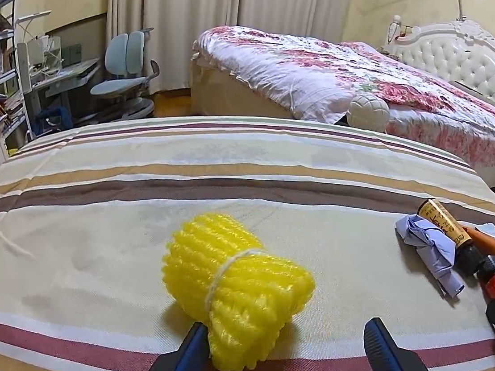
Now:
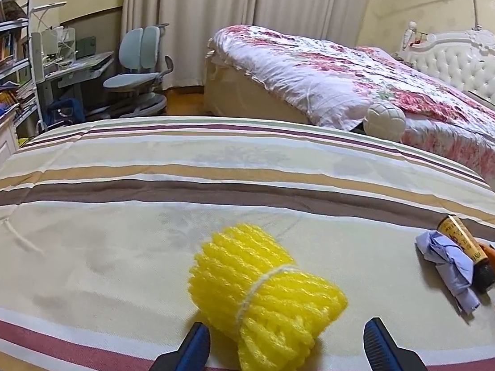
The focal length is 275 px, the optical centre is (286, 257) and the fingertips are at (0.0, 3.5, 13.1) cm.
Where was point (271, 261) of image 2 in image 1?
[238, 246]
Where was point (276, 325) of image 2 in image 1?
[241, 304]
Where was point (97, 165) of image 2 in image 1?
[81, 169]
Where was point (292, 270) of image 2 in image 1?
[259, 253]
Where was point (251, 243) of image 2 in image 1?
[220, 229]
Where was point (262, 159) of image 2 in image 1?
[240, 154]
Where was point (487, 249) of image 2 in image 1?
[471, 232]
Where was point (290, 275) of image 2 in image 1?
[256, 257]
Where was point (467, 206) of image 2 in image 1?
[451, 191]
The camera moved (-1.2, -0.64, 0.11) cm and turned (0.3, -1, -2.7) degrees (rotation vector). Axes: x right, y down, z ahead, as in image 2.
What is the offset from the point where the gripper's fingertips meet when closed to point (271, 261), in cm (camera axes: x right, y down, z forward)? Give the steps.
In image 1: (238, 246)
Lens distortion: small
Without the rotation = (238, 246) rotated by (-0.3, 1, 2.7) degrees = (243, 245)
Disparity in x = 243 − 271 = -28 px
Pixels from centre = 243 − 286 = -43 px
Depth = (focal length × move right − pixels from centre × move ahead) ÷ disparity = (275 × (-1.2) − (-43) × 0.11) ÷ (-28) = (-330 − (-4.73)) ÷ (-28) = -325.27 ÷ (-28) = 11.6 cm
Right of the camera = (x − centre x) × depth ÷ focal length = (271 − 286) × 11.6 ÷ 275 = -0.6 cm
Down from the camera = (y − centre y) × depth ÷ focal length = (261 − 257) × 11.6 ÷ 275 = 0.2 cm
Offset = (right, down, depth) − fingertips = (-0.6, 0.2, 11.6) − (0.0, 3.5, 13.1) = (-0.6, -3.3, -1.5) cm
If I closed now, would that point be between the fingertips? no
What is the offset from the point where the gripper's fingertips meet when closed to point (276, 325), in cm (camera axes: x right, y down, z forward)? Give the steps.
In image 1: (241, 304)
Lens distortion: small
Without the rotation = (241, 304) rotated by (-0.3, 1, 2.7) degrees = (244, 303)
Disparity in x = 244 − 276 = -32 px
Pixels from centre = 244 − 286 = -42 px
Depth = (focal length × move right − pixels from centre × move ahead) ÷ disparity = (275 × (-1.2) − (-42) × 0.11) ÷ (-32) = (-330 − (-4.62)) ÷ (-32) = -325.38 ÷ (-32) = 10.2 cm
Right of the camera = (x − centre x) × depth ÷ focal length = (276 − 286) × 10.2 ÷ 275 = -0.4 cm
Down from the camera = (y − centre y) × depth ÷ focal length = (325 − 257) × 10.2 ÷ 275 = 2.5 cm
Offset = (right, down, depth) − fingertips = (-0.4, 2.5, 10.2) − (0.0, 3.5, 13.1) = (-0.4, -1.0, -2.9) cm
If I closed now, would that point be between the fingertips? maybe
